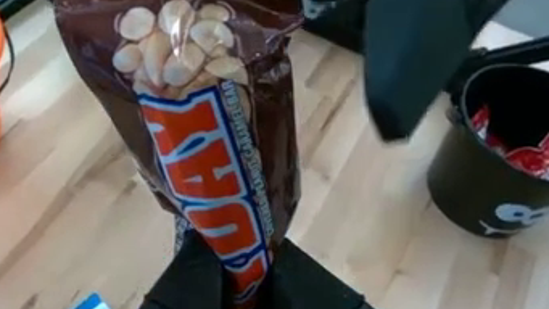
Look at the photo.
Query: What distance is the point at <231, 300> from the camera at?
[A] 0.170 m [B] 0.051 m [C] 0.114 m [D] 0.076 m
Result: [D] 0.076 m
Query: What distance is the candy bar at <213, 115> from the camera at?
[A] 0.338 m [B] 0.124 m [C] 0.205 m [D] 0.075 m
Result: [D] 0.075 m
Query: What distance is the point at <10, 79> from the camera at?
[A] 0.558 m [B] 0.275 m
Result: [A] 0.558 m
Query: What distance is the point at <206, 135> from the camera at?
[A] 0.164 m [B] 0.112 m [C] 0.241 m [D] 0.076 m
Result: [D] 0.076 m
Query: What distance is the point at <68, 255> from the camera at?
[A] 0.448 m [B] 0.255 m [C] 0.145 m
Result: [A] 0.448 m
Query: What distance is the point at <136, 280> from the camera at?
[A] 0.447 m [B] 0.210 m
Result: [A] 0.447 m
